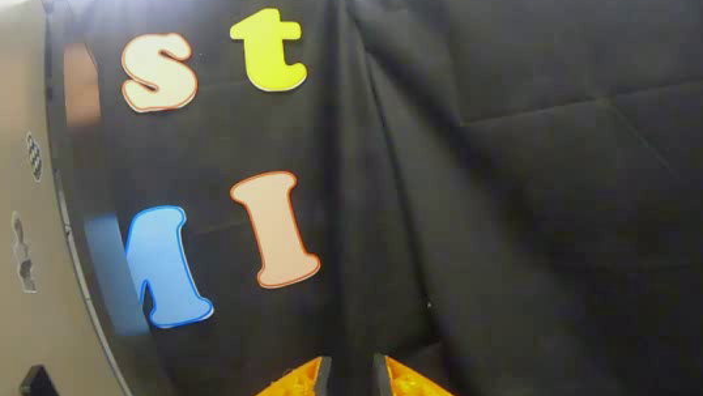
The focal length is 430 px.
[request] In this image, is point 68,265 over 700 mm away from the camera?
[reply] No
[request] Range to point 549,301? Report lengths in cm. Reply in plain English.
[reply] The depth of point 549,301 is 79.9 cm.
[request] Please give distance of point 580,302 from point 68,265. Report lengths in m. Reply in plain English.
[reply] A string stretched from point 580,302 to point 68,265 would measure 0.875 m.
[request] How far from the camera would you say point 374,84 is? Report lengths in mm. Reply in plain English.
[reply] In camera coordinates, point 374,84 has a depth of 1063 mm.
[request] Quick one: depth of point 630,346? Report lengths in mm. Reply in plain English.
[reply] The depth of point 630,346 is 668 mm.
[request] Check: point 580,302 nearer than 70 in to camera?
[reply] Yes
